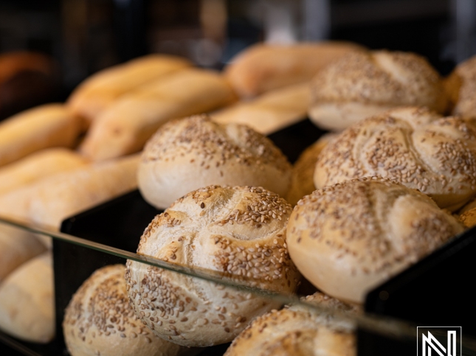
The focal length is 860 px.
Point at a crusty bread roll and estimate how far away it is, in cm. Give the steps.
Pixel: (363, 234)
Endpoints: (289, 250), (452, 216)
Size in pixels = √((452 − 289)² + (250 − 216)²) = 167 px
Real size ≈ 9.5 cm
Depth = focal length × real size ÷ size in pixels = 860 × 9.5 ÷ 167 = 48.9 cm
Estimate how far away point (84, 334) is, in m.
0.60
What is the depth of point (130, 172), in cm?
78.8
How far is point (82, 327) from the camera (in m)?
0.61
